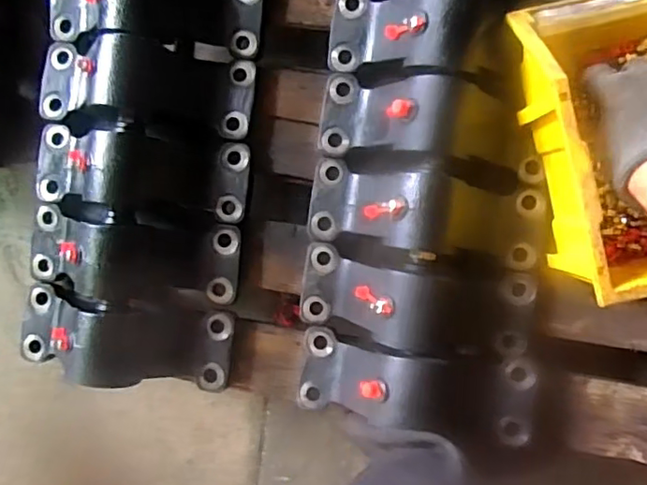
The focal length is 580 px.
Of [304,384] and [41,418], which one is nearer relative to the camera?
[304,384]

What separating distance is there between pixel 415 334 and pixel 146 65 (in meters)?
0.362

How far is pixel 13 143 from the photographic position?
83.4cm

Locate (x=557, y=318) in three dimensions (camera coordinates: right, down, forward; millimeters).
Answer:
(222, 72, 549)

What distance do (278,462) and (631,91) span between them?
0.576m

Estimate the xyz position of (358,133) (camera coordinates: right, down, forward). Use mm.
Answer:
(34, -106, 568)

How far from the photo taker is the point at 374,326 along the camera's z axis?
530 millimetres

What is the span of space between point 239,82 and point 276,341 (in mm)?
266

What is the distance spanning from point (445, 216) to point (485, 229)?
0.069m

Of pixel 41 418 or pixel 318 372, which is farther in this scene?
pixel 41 418

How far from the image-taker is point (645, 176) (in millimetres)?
423

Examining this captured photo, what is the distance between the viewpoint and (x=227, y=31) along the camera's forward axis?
595mm

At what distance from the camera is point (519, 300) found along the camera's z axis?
1.815ft

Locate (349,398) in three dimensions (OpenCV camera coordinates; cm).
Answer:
(2.5, 14.7, 55.1)

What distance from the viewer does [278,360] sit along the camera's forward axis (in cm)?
61.2

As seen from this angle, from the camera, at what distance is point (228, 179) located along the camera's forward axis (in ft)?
1.938

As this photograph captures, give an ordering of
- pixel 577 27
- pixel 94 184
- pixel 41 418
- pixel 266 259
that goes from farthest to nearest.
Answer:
pixel 41 418, pixel 266 259, pixel 94 184, pixel 577 27

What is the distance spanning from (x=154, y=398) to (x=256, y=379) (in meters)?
0.249

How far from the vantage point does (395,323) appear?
517 millimetres

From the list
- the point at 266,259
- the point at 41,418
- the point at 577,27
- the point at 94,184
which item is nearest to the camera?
the point at 577,27

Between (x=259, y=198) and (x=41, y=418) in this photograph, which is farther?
(x=41, y=418)

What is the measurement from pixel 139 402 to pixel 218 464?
138 millimetres

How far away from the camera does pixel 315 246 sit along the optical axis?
582 mm
